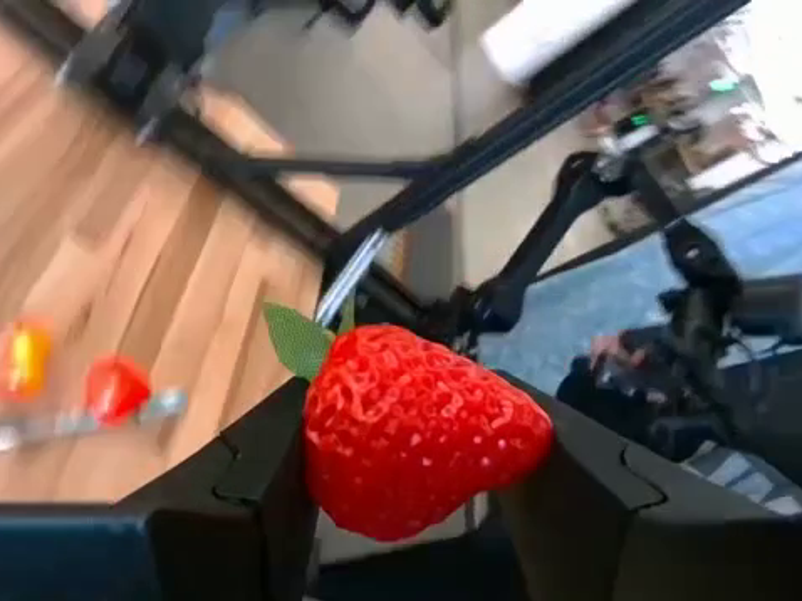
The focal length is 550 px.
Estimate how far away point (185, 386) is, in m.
0.574
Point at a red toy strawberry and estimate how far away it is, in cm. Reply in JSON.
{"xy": [425, 433], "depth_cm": 7.7}
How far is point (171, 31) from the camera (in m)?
0.594
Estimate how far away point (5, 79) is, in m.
0.570
